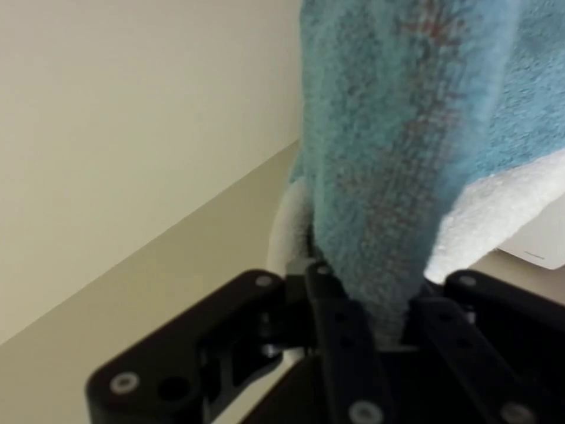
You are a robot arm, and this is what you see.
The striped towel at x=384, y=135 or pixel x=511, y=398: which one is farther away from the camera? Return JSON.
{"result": "striped towel at x=384, y=135"}
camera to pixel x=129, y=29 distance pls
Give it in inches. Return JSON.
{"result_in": 23.2}
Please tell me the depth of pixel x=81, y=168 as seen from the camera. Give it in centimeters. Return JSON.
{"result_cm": 61.9}
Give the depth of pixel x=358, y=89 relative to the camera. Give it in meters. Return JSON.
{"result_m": 0.105}
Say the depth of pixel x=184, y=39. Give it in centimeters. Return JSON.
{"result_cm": 68.4}
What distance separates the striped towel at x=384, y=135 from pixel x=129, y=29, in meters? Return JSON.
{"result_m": 0.589}
